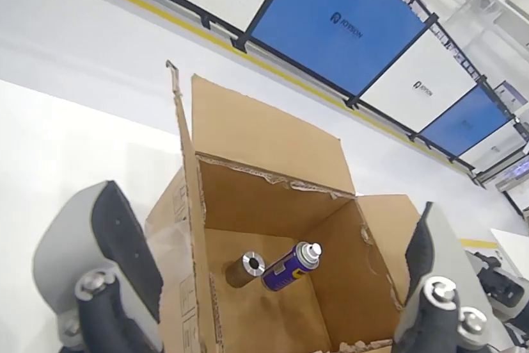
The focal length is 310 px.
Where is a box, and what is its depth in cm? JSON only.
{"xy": [262, 180], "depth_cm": 41.7}
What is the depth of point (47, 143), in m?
0.416
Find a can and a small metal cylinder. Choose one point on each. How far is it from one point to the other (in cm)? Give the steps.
Can: pixel (302, 260), depth ≈ 43.6 cm
Small metal cylinder: pixel (248, 267), depth ≈ 43.5 cm
Offset across the image ≈ 7.7 cm
Depth offset = 43.6 - 43.5 = 0.1 cm
Distance = sqrt(offset across the image^2 + depth offset^2) = sqrt(7.7^2 + 0.1^2) = 7.7 cm
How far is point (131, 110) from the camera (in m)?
1.398
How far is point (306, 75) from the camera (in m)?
2.905
